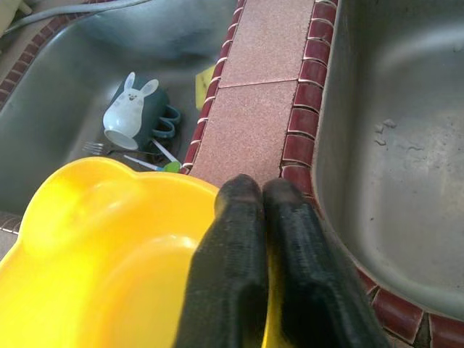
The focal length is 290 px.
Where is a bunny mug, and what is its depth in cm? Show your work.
Pixel: (139, 109)
Opposite edges: (126, 148), (158, 88)
Size in the image = sqrt((158 - 126)^2 + (148 - 88)^2) = 68 px
Actual size ≈ 10.6 cm
Depth = focal length * actual size / size in the image = 290 * 10.6 / 68 = 45.2 cm
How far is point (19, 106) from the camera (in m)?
0.461
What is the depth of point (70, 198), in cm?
15.6
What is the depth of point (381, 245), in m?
0.275
